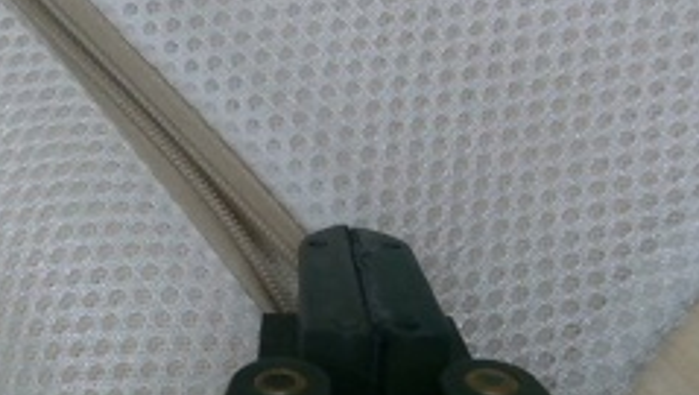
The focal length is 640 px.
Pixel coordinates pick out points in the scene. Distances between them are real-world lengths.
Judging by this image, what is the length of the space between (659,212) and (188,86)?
0.088 m

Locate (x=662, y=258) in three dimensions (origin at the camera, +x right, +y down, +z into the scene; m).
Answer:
(0.053, 0.011, 0.113)

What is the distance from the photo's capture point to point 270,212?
11.4 centimetres

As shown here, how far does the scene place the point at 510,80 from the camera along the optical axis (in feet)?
0.395

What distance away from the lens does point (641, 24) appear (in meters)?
0.123

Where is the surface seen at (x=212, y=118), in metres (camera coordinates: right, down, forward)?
(-0.026, -0.015, 0.119)

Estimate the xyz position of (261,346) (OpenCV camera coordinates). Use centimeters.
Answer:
(-1.1, 1.9, 8.0)

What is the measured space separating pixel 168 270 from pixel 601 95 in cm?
8.4

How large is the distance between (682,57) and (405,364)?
0.277 feet

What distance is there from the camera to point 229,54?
12.3 centimetres

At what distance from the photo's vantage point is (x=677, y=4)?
4.88 inches

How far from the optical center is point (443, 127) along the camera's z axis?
0.388 feet

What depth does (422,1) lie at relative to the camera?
125 millimetres

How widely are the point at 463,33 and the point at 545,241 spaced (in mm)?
41

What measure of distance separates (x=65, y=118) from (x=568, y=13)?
9.7cm

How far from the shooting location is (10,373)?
107 mm

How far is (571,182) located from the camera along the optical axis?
115 mm
